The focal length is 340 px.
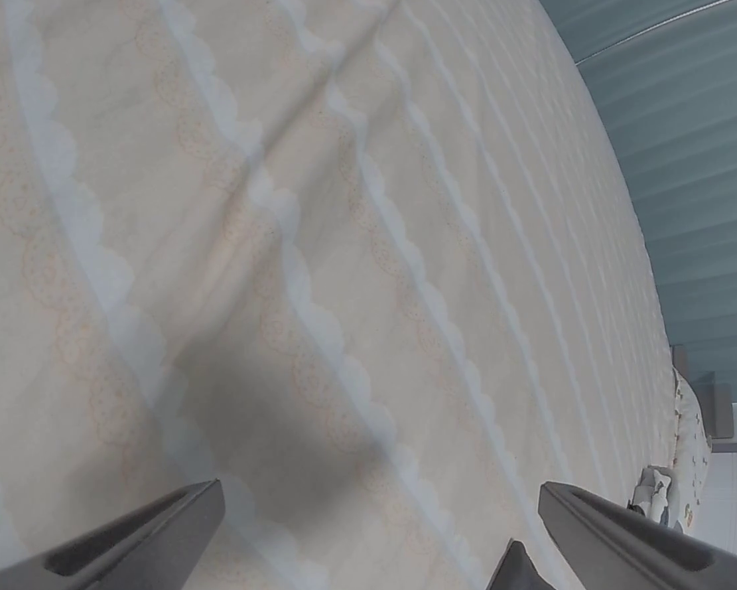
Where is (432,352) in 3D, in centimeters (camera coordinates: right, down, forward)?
(3.8, 3.4, 20.0)

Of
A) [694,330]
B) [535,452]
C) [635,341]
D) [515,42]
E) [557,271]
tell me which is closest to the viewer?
[535,452]

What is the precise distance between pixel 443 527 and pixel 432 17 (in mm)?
436

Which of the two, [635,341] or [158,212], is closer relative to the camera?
[158,212]

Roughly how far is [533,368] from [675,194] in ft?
4.513

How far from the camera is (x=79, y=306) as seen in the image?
9.5cm

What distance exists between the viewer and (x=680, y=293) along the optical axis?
3.794 ft

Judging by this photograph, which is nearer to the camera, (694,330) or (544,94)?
(544,94)

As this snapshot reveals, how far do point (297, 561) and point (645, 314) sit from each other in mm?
958

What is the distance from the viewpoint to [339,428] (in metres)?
0.152

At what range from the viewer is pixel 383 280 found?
0.187 metres

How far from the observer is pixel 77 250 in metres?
0.097

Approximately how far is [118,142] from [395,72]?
0.636 ft

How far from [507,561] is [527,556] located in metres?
0.027

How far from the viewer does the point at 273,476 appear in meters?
0.127

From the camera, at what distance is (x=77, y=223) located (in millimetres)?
98

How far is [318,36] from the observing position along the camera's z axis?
0.608 ft

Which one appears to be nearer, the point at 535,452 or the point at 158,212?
the point at 158,212

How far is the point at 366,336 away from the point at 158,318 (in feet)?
0.316

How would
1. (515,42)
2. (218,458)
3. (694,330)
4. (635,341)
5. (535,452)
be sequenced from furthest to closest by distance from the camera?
(694,330) → (635,341) → (515,42) → (535,452) → (218,458)

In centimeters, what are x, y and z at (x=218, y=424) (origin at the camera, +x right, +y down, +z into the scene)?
(-5.7, 4.8, 11.8)

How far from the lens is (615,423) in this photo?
0.426 meters

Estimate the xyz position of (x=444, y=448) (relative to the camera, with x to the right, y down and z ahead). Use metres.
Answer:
(0.046, 0.092, 0.192)
